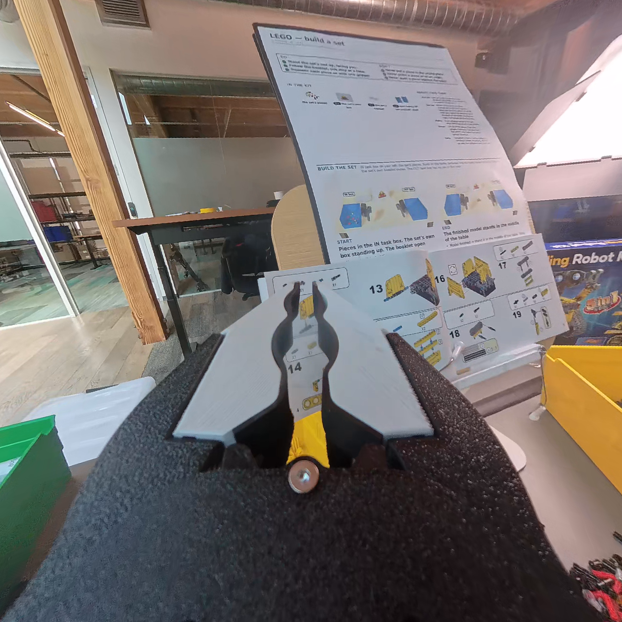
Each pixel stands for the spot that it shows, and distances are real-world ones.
the point at (68, 203) distance from the point at (157, 155): 2.4 metres
distance between the point at (517, 5) and the point at (167, 212): 4.6 metres
the point at (157, 155) camera depth: 3.0 metres
the point at (429, 225) depth: 0.3 metres
